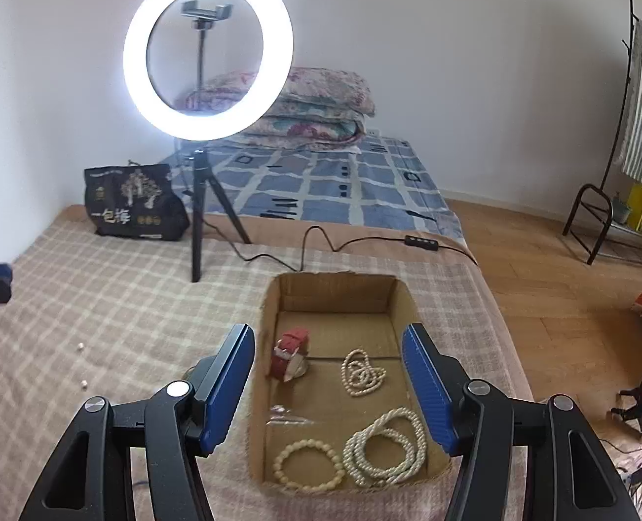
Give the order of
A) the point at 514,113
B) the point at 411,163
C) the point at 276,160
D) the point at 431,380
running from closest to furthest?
the point at 431,380 → the point at 276,160 → the point at 411,163 → the point at 514,113

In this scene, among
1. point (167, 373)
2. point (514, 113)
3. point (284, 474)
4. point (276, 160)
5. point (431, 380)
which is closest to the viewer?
point (431, 380)

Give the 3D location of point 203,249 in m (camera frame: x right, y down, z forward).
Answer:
(-0.211, -0.019, 0.515)

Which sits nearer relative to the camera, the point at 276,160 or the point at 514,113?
the point at 276,160

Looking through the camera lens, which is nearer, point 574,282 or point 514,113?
point 574,282

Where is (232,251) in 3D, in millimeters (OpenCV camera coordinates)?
(-155, -15, 514)

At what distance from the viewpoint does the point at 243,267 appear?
48.0 centimetres

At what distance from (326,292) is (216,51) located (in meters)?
1.434

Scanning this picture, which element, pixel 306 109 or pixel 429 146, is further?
pixel 429 146

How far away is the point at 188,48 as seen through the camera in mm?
923

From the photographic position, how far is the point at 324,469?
229mm

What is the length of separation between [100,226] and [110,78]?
0.489 metres

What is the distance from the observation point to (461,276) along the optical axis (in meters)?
0.479

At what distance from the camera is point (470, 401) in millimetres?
68

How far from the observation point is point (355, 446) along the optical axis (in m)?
0.244

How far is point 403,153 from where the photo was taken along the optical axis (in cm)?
121.6

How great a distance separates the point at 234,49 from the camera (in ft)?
4.114

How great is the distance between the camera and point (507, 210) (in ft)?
5.194

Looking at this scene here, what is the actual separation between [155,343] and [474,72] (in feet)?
5.571

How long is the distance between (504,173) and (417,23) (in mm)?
969

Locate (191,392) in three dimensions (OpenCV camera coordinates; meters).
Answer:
(-0.035, 0.036, 0.072)

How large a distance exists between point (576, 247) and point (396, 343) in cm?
165.2

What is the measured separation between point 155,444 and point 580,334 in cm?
122.9
